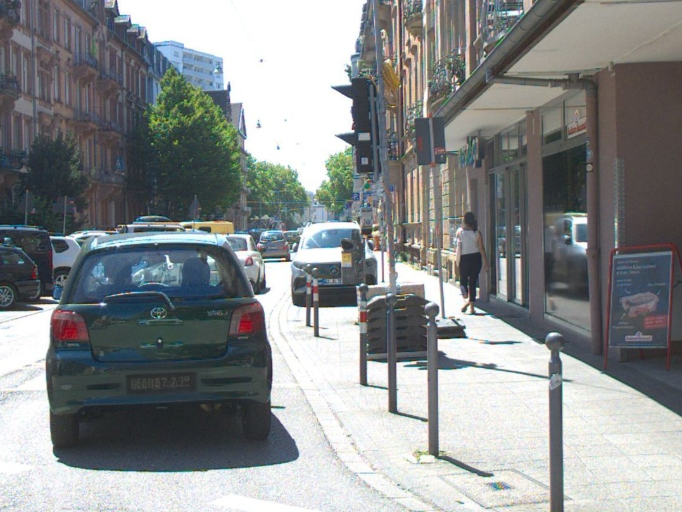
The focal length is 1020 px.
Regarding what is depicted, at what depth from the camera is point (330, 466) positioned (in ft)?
22.4

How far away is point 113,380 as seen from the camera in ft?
22.4

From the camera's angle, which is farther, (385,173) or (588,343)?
(385,173)

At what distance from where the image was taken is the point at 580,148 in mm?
11339

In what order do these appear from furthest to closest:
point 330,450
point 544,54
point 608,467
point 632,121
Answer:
1. point 632,121
2. point 544,54
3. point 330,450
4. point 608,467

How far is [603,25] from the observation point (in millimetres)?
8702

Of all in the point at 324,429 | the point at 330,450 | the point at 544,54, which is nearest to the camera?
the point at 330,450

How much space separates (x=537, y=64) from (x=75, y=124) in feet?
201

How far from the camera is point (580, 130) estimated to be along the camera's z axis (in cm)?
1112

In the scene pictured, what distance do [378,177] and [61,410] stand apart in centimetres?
3938

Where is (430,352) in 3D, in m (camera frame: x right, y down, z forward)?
(1.04, 1.08, 12.17)

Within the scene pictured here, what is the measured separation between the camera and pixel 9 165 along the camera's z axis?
5200 cm

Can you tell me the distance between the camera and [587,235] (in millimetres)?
11014

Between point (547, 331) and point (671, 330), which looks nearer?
point (671, 330)

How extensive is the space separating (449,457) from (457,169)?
45.7 ft

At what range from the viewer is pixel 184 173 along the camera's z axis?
78.4 m

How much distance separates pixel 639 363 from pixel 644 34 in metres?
3.05

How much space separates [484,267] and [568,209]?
20.7 feet

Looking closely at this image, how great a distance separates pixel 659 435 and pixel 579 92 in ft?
15.7

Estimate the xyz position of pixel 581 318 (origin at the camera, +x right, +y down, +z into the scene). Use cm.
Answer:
(242, 60, 1060)

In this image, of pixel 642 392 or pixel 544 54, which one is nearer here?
pixel 642 392

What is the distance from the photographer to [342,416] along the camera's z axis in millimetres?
8489

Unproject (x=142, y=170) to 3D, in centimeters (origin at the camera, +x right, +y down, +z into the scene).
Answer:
(-1526, -625, 7766)
